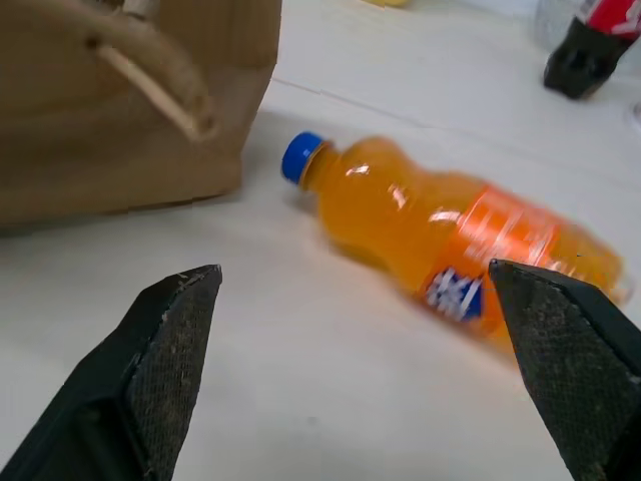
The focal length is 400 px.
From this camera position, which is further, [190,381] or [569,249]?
[569,249]

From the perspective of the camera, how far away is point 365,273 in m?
0.208

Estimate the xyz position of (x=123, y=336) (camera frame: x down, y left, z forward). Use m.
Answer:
(0.016, 0.032, 0.066)

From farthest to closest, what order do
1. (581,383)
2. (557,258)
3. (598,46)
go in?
(598,46), (557,258), (581,383)

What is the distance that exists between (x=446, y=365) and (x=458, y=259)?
0.049 m

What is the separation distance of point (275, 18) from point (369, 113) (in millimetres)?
123

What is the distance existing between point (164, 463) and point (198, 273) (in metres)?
0.039

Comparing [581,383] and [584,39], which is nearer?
[581,383]

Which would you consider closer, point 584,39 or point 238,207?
point 238,207

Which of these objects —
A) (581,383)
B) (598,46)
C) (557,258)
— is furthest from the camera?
(598,46)

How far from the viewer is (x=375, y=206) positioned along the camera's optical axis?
190 mm

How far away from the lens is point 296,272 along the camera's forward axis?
20.1 cm

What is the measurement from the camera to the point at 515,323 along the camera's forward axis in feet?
0.302

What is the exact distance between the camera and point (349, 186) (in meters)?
0.195

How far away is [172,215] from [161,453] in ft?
0.518

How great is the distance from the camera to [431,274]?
0.588 ft

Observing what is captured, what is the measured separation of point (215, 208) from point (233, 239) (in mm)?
24

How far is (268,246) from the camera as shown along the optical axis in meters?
0.209

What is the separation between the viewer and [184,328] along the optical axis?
0.258 ft

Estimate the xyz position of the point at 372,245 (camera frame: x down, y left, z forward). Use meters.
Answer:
(0.002, -0.028, 0.196)

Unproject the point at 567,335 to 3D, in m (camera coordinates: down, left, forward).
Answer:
(0.018, -0.047, 0.073)

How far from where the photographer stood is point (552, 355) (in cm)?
7.7
